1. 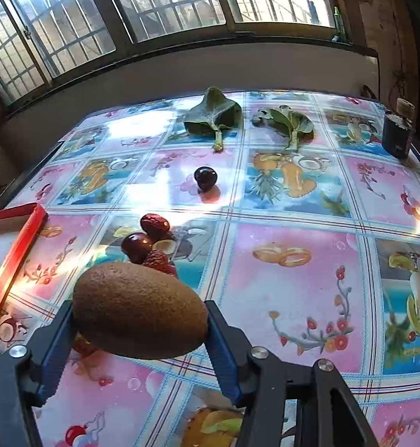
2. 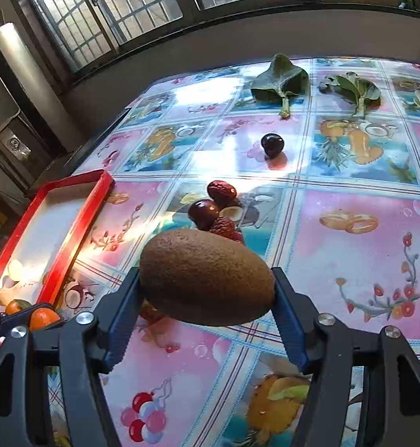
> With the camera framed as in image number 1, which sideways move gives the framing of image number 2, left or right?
left
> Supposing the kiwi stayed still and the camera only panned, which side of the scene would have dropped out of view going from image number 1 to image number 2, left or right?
right
